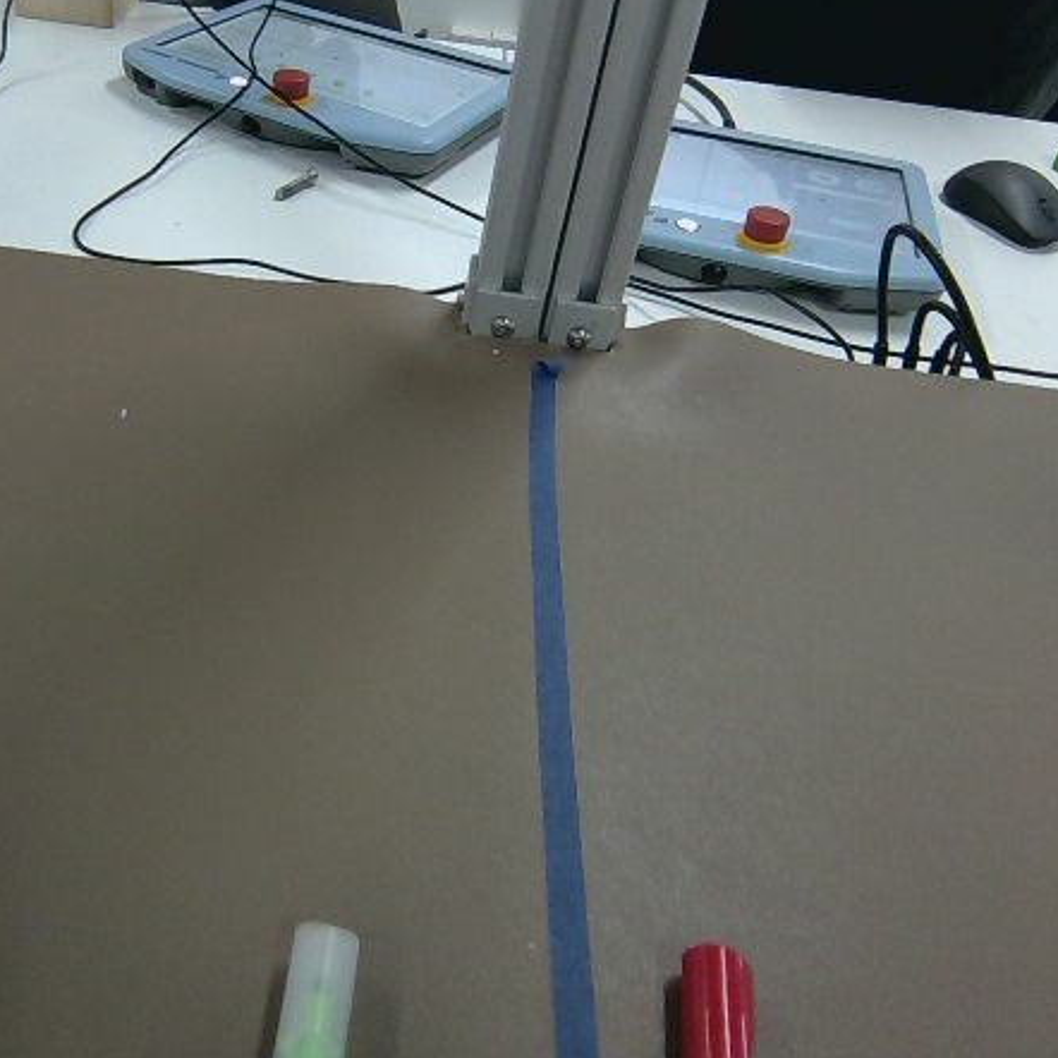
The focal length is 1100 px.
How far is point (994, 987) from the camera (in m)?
0.280
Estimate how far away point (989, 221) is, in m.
0.888
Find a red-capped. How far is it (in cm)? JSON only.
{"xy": [719, 975], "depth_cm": 26.3}
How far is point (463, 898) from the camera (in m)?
0.284
